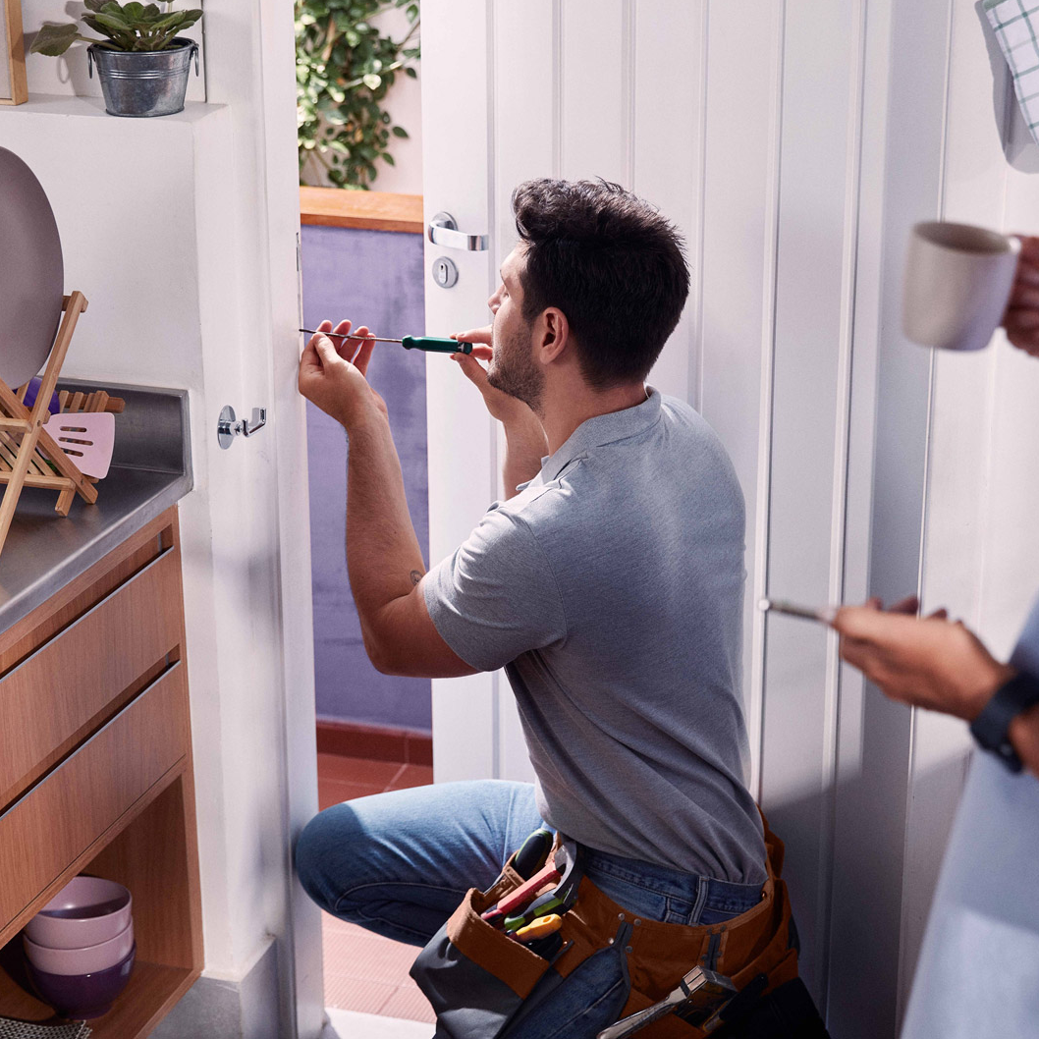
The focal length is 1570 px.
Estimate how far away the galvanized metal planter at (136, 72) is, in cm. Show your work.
Opposite edges: (87, 56), (199, 57)
Real size: about 13.1 cm
Size in pixels = sqrt((199 - 87)^2 + (57 - 56)^2) = 112 px
Distance from the camera = focal length * real size / size in pixels = 1570 * 13.1 / 112 = 183.6 cm
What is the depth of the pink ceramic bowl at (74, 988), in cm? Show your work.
Opposite edges: (27, 975), (134, 960)
Real size: about 13.9 cm
Size in pixels = sqrt((134 - 27)^2 + (975 - 960)^2) = 108 px
Distance from the camera = focal length * real size / size in pixels = 1570 * 13.9 / 108 = 202.1 cm
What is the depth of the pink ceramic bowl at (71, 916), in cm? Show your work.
Opposite edges: (28, 923), (130, 922)
Real size: about 13.4 cm
Size in pixels = sqrt((130 - 28)^2 + (923 - 922)^2) = 102 px
Distance from the camera = focal length * real size / size in pixels = 1570 * 13.4 / 102 = 206.3 cm
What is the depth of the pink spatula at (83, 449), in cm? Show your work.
Opposite edges: (44, 427), (114, 427)
Real size: about 8.6 cm
Size in pixels = 114 - 44 = 70 px
Distance from the camera = focal length * real size / size in pixels = 1570 * 8.6 / 70 = 192.9 cm
